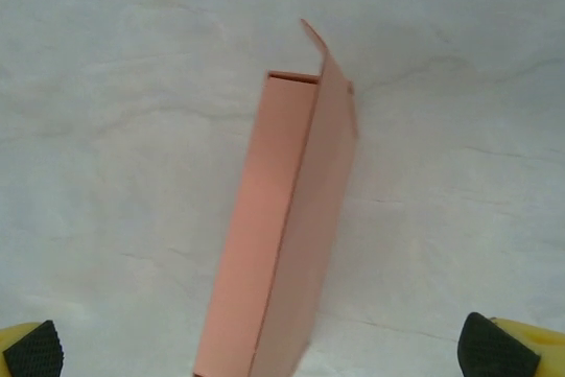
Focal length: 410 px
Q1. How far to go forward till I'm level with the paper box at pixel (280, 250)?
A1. 6.7 centimetres

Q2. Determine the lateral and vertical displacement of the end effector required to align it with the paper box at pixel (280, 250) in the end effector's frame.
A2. right 0.9 centimetres / down 2.1 centimetres

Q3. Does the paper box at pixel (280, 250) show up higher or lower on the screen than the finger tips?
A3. higher

